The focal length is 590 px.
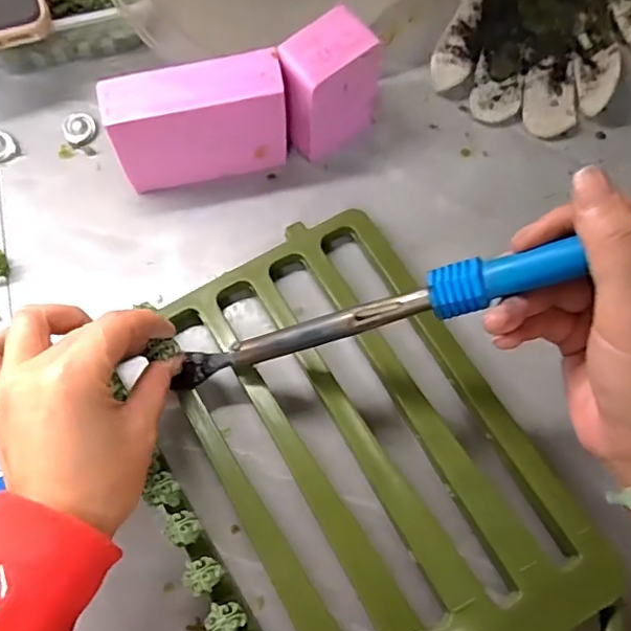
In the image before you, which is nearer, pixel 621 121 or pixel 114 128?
pixel 114 128

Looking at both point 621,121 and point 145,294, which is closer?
point 145,294

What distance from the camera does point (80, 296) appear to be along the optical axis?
39.6cm

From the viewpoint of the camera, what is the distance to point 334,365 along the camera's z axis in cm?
38.8

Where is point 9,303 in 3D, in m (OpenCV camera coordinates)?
(-0.206, -0.005, 0.396)

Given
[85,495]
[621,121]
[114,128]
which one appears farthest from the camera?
[621,121]

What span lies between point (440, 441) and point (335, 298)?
0.368 ft

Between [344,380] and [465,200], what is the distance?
14.7cm

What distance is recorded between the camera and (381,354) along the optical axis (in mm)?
361

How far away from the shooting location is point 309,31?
397mm

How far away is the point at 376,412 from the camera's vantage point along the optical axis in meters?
0.378

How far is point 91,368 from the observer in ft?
0.889

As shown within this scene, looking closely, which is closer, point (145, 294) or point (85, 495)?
point (85, 495)

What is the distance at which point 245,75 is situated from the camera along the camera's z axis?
15.23 inches

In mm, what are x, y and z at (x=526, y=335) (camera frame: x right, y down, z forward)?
(99, 13, 289)

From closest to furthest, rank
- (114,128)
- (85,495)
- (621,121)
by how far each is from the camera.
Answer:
(85,495)
(114,128)
(621,121)

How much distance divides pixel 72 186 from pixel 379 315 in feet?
0.828

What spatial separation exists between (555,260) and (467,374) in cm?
10.3

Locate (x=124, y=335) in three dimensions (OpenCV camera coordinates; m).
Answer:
(-0.096, 0.012, 0.293)

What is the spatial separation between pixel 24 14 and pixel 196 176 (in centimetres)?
14.0

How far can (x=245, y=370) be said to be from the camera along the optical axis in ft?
1.192

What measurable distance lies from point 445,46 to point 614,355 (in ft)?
0.965

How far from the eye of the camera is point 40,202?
42.6 centimetres
